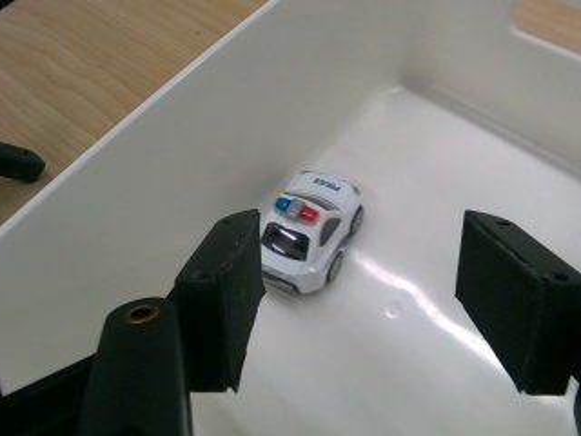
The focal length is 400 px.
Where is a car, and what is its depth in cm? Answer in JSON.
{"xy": [309, 233], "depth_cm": 17.8}
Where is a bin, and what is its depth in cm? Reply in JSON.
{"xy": [122, 171], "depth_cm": 14.3}
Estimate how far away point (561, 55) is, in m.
0.178
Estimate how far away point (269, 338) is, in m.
0.190
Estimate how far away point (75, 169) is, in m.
0.131
